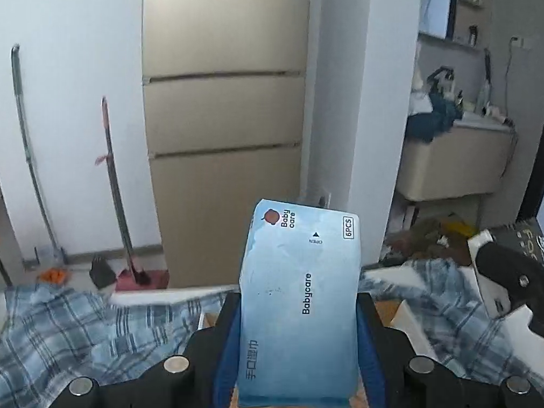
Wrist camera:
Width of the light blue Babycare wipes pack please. 41 mm
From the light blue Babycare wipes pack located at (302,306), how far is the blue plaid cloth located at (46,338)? 364 mm
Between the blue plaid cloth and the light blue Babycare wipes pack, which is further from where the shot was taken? The blue plaid cloth
